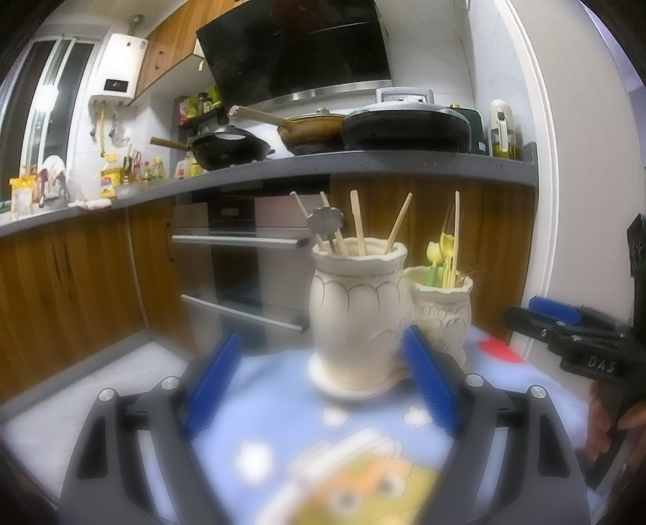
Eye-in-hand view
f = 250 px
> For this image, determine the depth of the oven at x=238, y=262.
0.666m
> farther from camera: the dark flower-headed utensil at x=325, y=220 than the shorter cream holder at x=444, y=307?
nope
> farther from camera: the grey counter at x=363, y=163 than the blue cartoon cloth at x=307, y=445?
yep
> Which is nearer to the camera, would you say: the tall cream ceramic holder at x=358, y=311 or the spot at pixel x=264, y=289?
the tall cream ceramic holder at x=358, y=311
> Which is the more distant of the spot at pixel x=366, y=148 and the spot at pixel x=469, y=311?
the spot at pixel x=366, y=148
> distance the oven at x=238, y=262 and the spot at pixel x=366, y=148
0.447m
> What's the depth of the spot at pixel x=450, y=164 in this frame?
0.380m
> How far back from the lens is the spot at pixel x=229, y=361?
0.093m
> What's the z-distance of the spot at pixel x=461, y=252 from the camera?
0.434m
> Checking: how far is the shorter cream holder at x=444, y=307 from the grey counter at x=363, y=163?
0.333m
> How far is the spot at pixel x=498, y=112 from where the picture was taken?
0.339m
